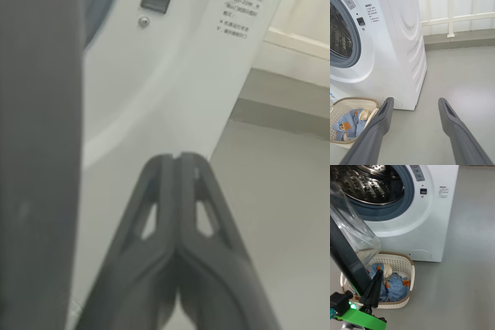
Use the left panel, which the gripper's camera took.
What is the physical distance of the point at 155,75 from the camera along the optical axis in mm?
425

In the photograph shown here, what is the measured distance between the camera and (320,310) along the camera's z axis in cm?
88.2

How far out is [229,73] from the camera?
430 millimetres

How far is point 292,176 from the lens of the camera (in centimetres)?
122.0

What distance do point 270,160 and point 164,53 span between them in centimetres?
87.5

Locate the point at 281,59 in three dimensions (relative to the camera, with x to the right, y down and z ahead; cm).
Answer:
(35.7, -31.6, 156.1)

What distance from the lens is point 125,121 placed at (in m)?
0.440

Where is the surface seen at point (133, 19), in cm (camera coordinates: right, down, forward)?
(-2.4, -11.1, 39.5)

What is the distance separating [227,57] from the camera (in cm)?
42.2

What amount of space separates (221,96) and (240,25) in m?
0.065

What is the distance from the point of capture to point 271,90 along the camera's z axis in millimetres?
1453

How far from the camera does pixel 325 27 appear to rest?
1.378m

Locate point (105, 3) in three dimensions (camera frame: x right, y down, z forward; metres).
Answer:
(-0.044, -0.118, 0.377)

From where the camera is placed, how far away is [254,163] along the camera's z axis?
3.954 feet
